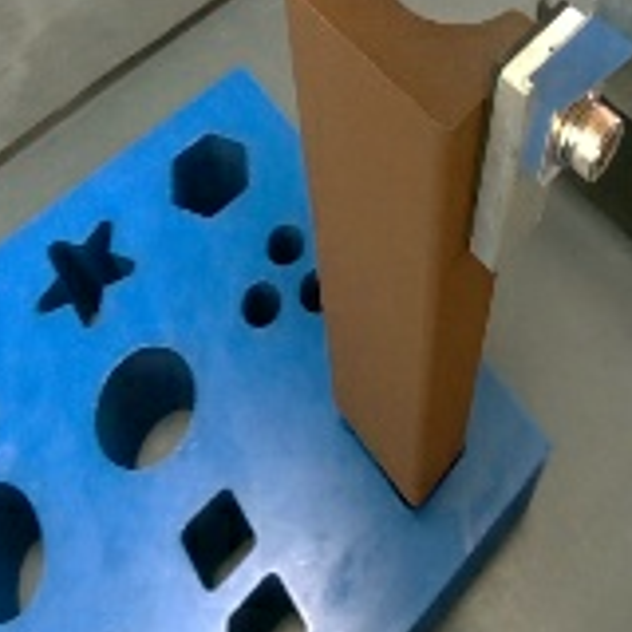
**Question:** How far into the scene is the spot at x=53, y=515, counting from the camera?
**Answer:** I'd estimate 25.9 cm.

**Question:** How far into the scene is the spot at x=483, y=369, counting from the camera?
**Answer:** I'd estimate 26.1 cm.

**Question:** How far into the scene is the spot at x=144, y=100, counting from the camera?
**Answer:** I'd estimate 41.9 cm.

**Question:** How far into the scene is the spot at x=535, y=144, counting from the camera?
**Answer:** I'd estimate 10.4 cm.

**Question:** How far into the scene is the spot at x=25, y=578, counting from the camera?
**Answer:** I'd estimate 30.1 cm.

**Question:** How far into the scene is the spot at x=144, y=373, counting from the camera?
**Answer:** I'd estimate 29.6 cm.

